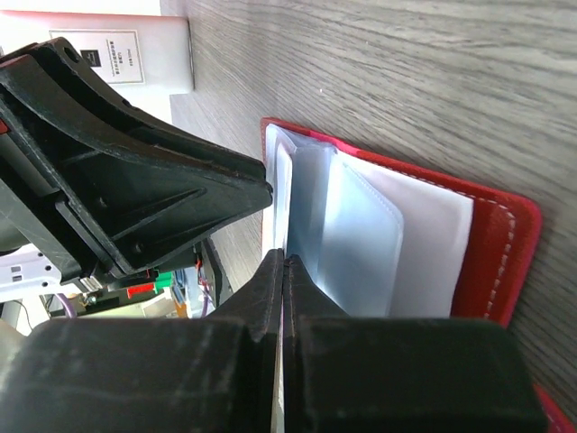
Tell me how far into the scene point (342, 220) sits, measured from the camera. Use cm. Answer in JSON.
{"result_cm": 13.5}
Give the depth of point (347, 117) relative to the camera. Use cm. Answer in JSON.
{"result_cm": 12.8}
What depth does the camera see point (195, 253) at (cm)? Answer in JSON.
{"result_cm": 47.6}
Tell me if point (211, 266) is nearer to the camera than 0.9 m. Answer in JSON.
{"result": true}
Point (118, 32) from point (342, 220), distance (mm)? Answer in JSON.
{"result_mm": 315}
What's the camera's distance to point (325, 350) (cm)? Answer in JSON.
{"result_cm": 3.3}
